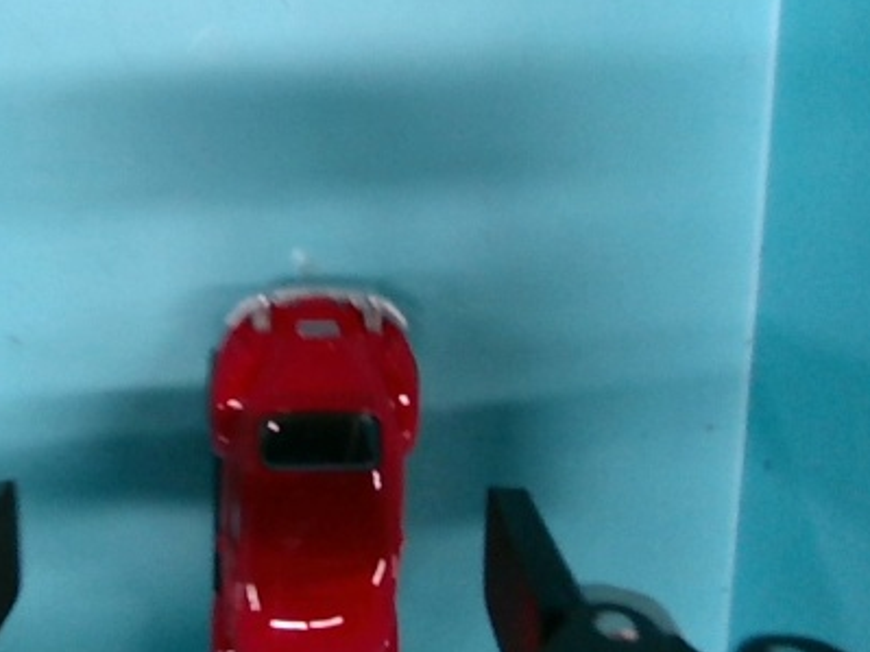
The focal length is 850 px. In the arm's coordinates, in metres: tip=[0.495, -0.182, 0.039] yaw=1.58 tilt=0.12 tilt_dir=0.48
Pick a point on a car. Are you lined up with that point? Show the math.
Car: pixel (312, 387)
Going straight down, the gripper lands at: (259, 510)
Error right in the image ≈ 0.011 m
Error up in the image ≈ 0.023 m
Image right, in the arm's axes = (cos(yaw), sin(yaw)) = (cos(1.58), sin(1.58)) = (-0.009, 1.000)
Image up, in the arm's axes = (-sin(yaw), cos(yaw)) = (-1.000, -0.009)
Move = error right · image right + error up · image up = 0.011 · (-0.009, 1.000) + 0.023 · (-1.000, -0.009) = (-0.023, 0.011) m
Target = tip + move = (0.495, -0.182) + (-0.023, 0.011) = (0.472, -0.171) m
Length of the move = √((-0.023)² + 0.011²) = 0.025 m
Lined up (within 0.02 m)? 0.025 ≥ 0.02, so no
